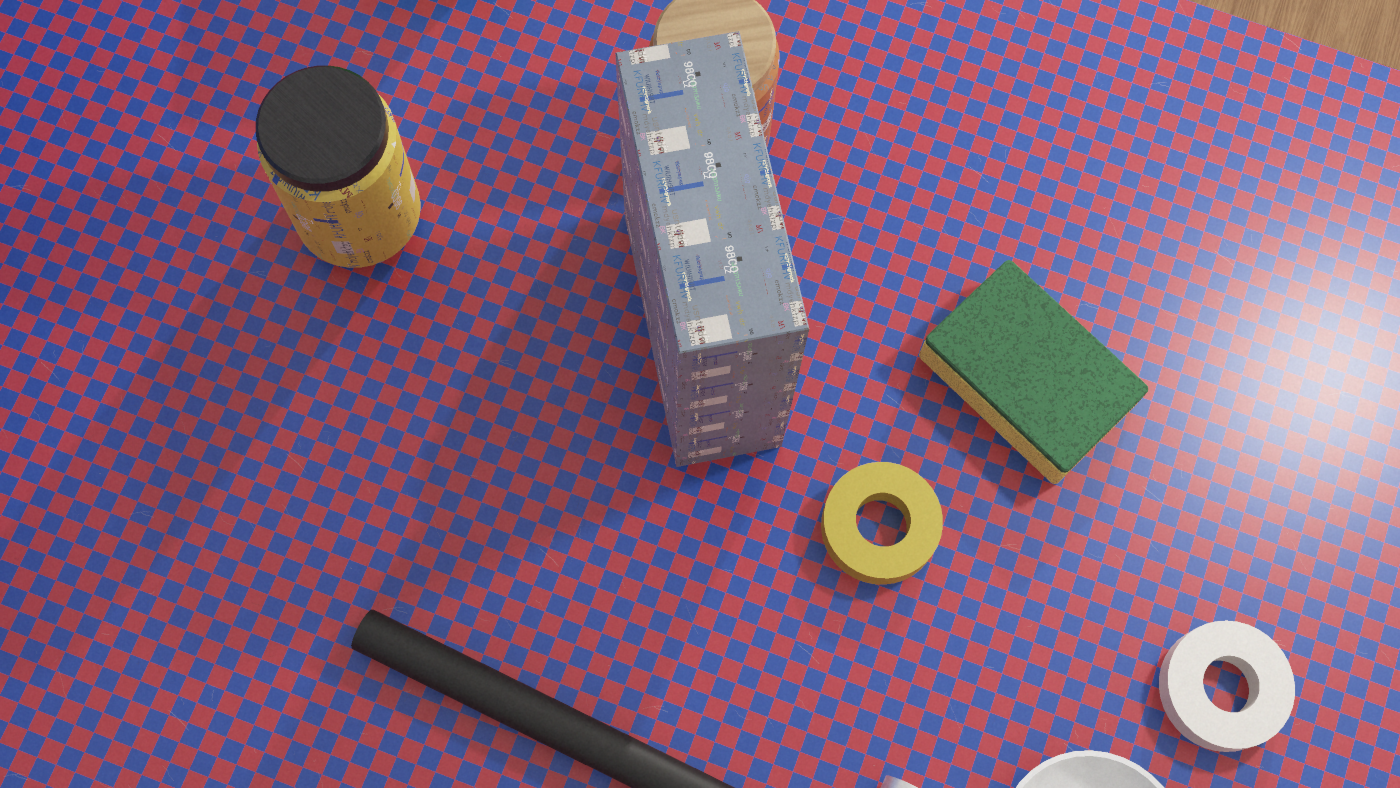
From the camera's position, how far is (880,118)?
1.105m

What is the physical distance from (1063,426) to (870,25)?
297 mm

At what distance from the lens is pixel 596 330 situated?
106.0cm

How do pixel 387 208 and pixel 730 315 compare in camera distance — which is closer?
pixel 730 315

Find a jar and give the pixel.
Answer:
(338, 165)

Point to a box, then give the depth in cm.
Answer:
[709,247], 84.7 cm

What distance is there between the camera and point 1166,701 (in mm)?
991

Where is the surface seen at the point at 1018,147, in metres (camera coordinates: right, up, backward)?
(0.200, 0.155, -1.101)

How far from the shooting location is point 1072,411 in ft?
3.331

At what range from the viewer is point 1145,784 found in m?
0.966

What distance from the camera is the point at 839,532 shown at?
100.7 cm

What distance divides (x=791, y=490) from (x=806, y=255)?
0.490 ft

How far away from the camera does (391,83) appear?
1.106m

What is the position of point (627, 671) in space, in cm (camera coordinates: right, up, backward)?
(-4.1, -15.9, -100.0)

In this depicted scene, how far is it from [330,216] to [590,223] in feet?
0.555

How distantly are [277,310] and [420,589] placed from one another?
19.5 cm

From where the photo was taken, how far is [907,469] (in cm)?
101.8

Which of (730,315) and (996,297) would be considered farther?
(996,297)

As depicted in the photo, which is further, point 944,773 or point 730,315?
point 944,773
